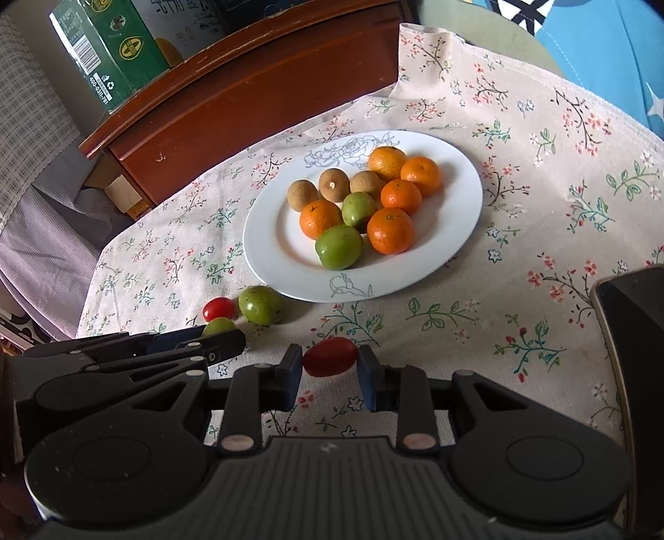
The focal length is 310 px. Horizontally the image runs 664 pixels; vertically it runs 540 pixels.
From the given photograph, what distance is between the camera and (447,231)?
197mm

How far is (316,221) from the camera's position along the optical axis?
0.224 metres

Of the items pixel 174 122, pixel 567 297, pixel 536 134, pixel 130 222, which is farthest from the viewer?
pixel 130 222

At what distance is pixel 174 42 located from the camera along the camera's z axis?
27.0 centimetres

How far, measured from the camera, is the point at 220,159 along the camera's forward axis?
1.274 ft

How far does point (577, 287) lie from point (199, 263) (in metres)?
0.318

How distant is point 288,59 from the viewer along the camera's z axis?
301mm

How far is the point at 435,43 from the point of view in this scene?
24.9cm

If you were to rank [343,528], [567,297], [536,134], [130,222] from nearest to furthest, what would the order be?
[343,528]
[567,297]
[536,134]
[130,222]

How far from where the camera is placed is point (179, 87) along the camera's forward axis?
284 millimetres

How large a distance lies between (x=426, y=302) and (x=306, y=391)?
9.1 centimetres

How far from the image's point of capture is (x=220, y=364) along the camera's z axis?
209mm

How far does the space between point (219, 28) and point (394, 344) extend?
631 mm

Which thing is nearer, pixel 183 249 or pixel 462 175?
pixel 462 175

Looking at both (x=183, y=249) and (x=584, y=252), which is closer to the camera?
(x=584, y=252)

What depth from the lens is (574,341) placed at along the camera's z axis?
13.1 cm

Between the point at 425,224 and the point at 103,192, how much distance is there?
0.612 meters

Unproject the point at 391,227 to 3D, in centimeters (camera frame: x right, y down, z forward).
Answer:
(4.1, -3.3, 19.2)

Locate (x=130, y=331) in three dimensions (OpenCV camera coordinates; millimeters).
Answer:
(-208, 55, 276)

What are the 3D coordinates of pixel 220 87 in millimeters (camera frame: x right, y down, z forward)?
(-131, -234, 309)

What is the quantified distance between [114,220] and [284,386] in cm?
63.3

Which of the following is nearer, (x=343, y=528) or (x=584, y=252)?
(x=343, y=528)

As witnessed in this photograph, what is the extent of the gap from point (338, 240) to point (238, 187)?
207 millimetres
